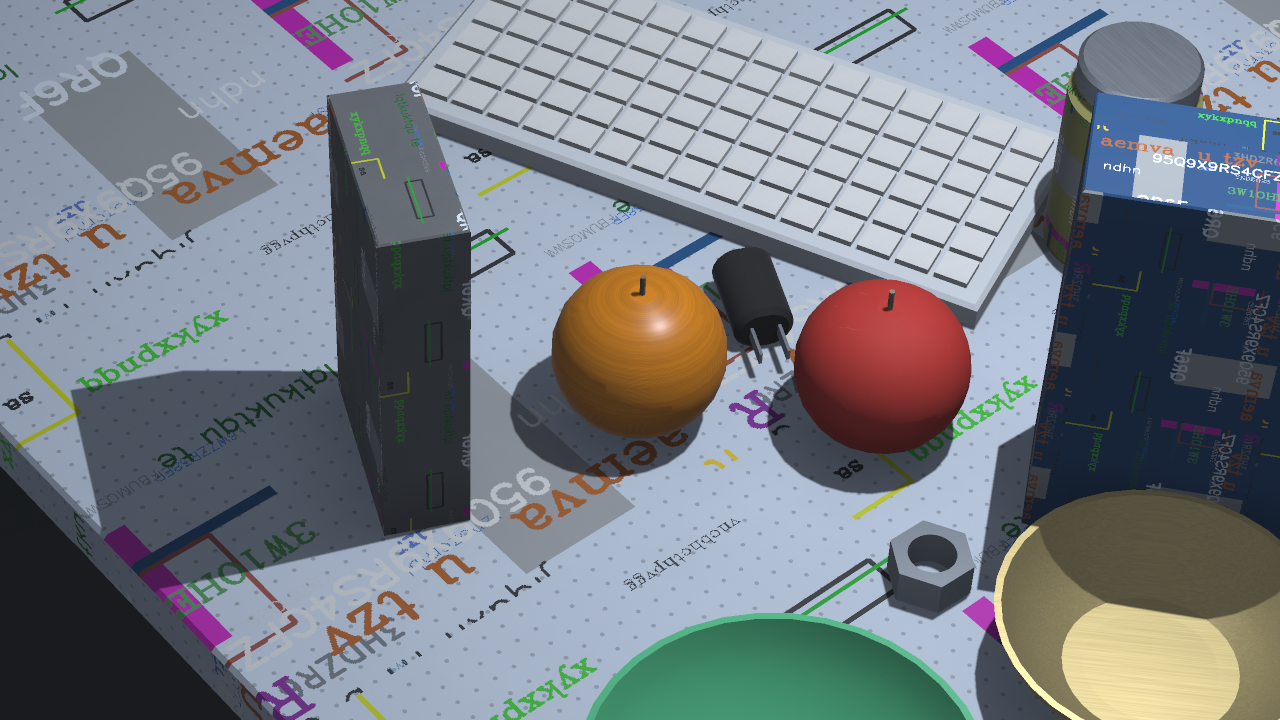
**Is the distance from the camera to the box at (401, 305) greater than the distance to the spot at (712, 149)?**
Nope.

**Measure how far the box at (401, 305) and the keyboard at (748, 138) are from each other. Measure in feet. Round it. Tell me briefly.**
1 foot

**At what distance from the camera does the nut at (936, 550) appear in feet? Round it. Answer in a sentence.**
It's about 5 feet away.

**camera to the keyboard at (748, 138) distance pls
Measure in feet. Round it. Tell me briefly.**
Somewhere near 5 feet.

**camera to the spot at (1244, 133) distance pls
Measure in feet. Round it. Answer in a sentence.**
Its depth is about 4 feet.

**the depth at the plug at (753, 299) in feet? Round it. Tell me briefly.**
Depth: 5 feet.

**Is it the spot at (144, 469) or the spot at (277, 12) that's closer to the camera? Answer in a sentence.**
The nearer one is the spot at (144, 469).

